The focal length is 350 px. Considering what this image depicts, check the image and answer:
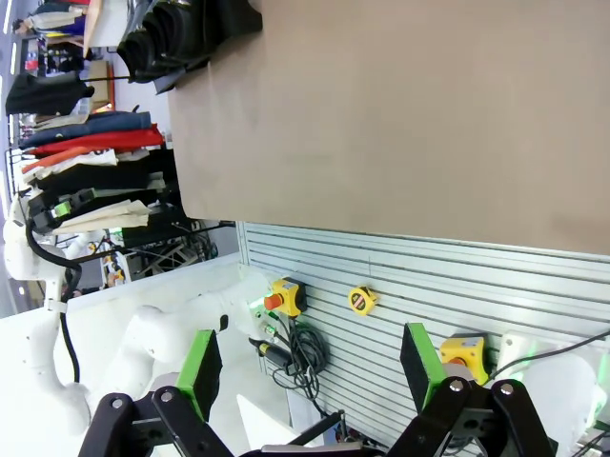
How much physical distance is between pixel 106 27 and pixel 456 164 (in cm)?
396.7

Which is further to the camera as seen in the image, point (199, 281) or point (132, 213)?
point (199, 281)

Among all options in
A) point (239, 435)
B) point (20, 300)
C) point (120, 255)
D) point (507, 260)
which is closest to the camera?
point (507, 260)

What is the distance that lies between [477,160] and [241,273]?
2.775ft

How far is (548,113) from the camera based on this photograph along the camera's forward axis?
281 mm

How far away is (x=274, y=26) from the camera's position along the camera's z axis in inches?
21.68

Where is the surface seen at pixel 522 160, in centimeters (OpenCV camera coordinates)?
(23.4, -8.2, 31.8)

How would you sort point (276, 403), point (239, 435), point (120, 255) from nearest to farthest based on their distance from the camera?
point (239, 435) < point (276, 403) < point (120, 255)

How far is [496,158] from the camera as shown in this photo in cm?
34.2

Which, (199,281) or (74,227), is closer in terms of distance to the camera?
(74,227)

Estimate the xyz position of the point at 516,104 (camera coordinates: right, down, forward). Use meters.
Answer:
(0.226, -0.142, 0.306)

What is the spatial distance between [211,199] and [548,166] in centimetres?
75.9

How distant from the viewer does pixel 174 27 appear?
1.680 feet

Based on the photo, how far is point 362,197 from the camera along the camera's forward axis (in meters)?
0.504

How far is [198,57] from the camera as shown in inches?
22.88

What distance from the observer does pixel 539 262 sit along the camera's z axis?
43.6cm

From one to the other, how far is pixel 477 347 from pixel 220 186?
2.155 feet

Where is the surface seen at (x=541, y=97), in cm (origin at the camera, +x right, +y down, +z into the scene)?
(24.6, -14.5, 28.2)

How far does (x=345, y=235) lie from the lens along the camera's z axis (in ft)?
2.435

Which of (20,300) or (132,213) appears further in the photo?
(20,300)

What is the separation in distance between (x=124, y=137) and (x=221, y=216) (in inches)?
46.49

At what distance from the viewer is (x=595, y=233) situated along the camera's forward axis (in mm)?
269

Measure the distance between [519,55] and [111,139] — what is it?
1.807 metres
